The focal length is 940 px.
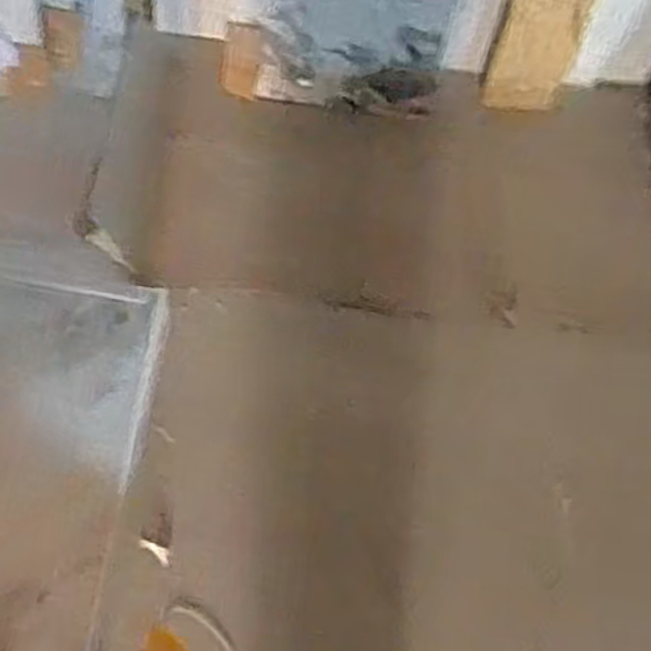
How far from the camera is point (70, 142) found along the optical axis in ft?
4.83

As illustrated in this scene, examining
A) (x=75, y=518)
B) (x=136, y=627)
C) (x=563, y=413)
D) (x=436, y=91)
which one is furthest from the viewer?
(x=436, y=91)

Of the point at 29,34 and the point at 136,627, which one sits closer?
the point at 136,627

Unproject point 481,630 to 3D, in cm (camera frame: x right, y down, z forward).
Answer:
(19.9, 39.9, 130.9)

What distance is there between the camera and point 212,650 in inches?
47.09

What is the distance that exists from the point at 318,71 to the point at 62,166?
0.43 m

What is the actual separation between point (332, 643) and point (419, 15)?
34.69 inches

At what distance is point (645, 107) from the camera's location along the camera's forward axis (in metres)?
1.46

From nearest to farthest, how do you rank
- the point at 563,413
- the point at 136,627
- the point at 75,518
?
the point at 75,518
the point at 136,627
the point at 563,413

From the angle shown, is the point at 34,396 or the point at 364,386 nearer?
the point at 34,396

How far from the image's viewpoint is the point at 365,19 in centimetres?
139.1

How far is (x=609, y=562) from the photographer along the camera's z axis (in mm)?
1313

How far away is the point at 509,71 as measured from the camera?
1.46 metres

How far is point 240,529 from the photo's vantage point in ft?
4.24

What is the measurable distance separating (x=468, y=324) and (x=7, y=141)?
0.76 meters

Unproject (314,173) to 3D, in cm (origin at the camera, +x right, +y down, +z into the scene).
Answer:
(-2.0, -23.9, 148.4)

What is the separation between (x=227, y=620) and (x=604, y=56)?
0.97 m

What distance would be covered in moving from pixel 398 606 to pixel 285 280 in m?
0.48

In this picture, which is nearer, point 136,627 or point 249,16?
point 136,627

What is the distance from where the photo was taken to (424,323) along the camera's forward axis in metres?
1.38

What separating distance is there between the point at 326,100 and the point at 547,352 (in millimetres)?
512

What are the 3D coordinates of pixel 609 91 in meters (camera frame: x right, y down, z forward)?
(0.418, -0.352, 1.479)

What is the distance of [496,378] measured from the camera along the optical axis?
1368mm
